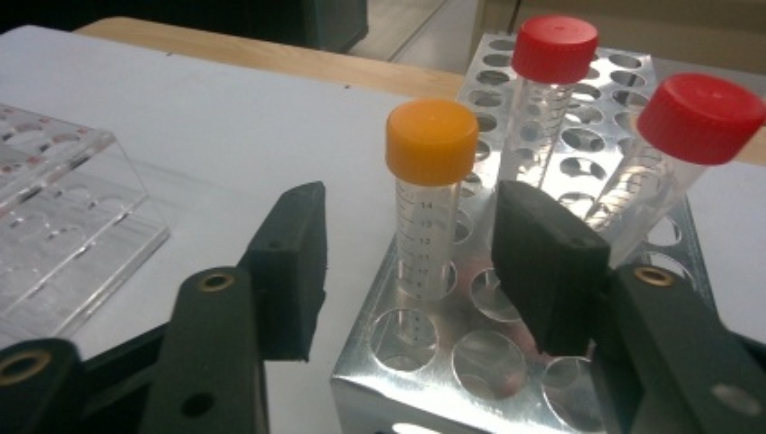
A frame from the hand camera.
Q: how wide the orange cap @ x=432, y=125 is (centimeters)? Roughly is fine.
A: 2
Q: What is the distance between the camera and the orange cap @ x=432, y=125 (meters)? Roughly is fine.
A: 0.09
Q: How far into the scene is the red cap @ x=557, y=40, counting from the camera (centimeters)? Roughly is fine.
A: 10
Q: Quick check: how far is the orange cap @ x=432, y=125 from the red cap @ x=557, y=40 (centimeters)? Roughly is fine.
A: 5
